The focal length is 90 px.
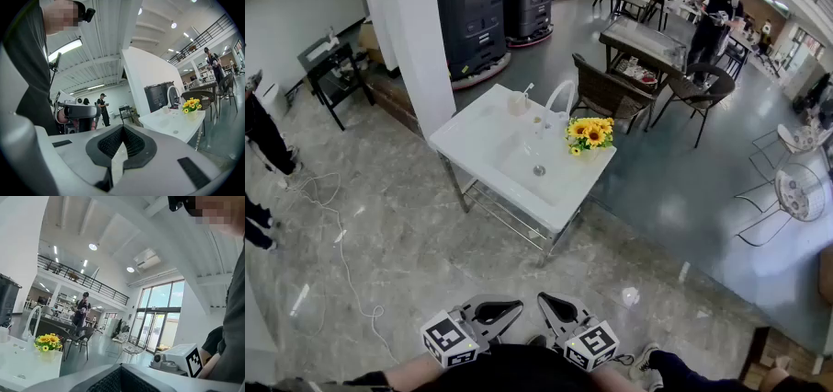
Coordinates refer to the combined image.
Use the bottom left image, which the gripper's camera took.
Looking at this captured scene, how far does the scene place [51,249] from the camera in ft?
16.568

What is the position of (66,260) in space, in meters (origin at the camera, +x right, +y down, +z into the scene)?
(-3.589, -2.326, 5.736)

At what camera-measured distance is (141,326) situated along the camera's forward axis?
5.626 m

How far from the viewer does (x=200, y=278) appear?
1.955m

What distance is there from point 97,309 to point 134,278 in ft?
11.928

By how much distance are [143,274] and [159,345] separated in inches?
185.82

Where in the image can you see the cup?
[2,333]

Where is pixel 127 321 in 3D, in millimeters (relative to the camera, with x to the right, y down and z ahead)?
(327, 1966, 6569)

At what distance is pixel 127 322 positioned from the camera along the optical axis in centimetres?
654.6

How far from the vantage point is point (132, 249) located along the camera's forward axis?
217.24 inches

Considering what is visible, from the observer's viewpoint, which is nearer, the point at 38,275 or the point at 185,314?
the point at 185,314

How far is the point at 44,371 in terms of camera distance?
1.054ft

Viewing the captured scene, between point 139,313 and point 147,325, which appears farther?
point 139,313

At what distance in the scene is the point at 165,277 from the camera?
17.585 ft

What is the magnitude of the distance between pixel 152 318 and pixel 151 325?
42.3 cm

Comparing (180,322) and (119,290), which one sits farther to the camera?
(119,290)

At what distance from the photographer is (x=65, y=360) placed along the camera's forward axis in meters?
1.261

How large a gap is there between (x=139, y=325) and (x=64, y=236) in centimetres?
732.9
